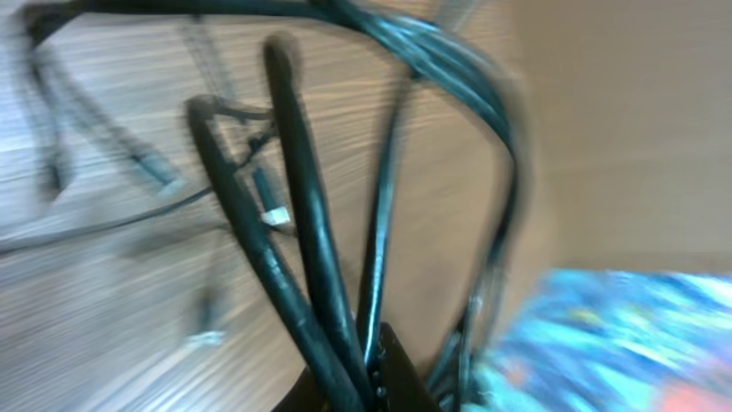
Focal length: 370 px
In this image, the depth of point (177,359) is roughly 27.0 cm.
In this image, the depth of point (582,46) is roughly 62.8 cm.
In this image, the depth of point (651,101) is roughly 59.2 cm.
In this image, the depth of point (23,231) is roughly 21.8 cm.
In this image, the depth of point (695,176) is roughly 58.8 cm.
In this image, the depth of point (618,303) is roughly 74.5 cm.
